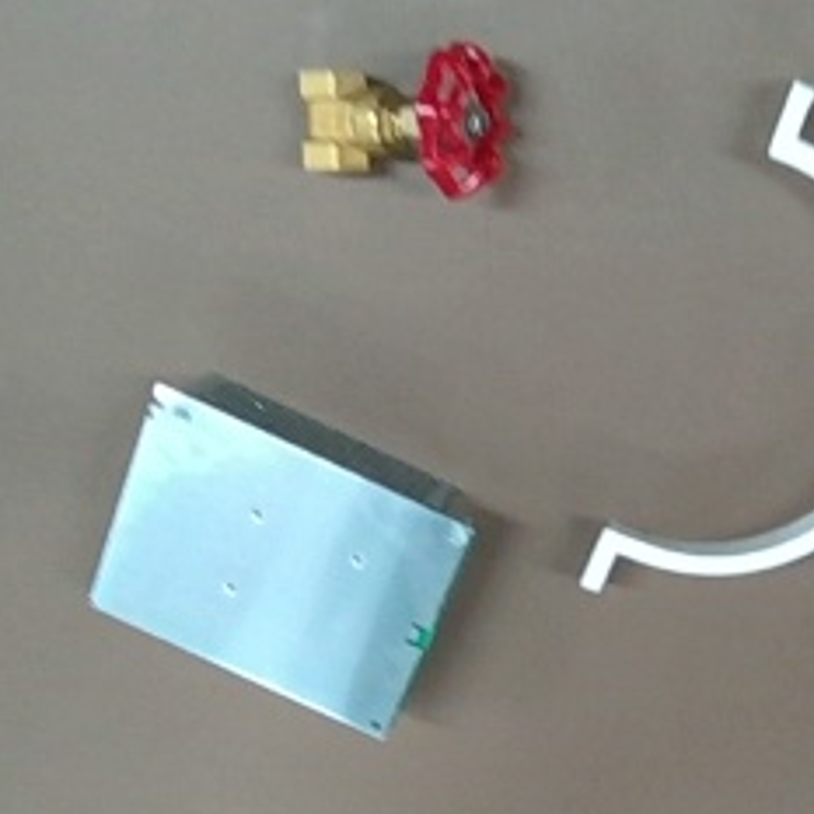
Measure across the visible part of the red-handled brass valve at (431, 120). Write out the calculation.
Real size ≈ 7.1 cm
Opposite edges: (310, 127), (509, 117)
Size in pixels = √((509 − 310)² + (127 − 117)²) = 199 px
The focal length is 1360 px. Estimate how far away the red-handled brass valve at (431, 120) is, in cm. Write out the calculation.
Depth = focal length × real size ÷ size in pixels = 1360 × 7.1 ÷ 199 = 48.5 cm
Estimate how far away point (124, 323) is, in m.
0.537
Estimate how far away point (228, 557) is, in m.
0.521
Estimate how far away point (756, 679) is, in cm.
54.9
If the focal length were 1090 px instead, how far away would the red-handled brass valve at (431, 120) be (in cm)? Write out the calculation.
Depth = focal length × real size ÷ size in pixels = 1090 × 7.1 ÷ 199 = 38.9 cm
